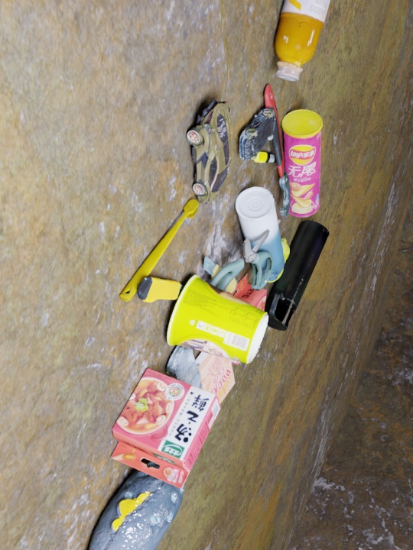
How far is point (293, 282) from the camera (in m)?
1.456
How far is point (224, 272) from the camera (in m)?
1.133
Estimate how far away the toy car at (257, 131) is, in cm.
108.2
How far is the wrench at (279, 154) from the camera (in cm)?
120.1
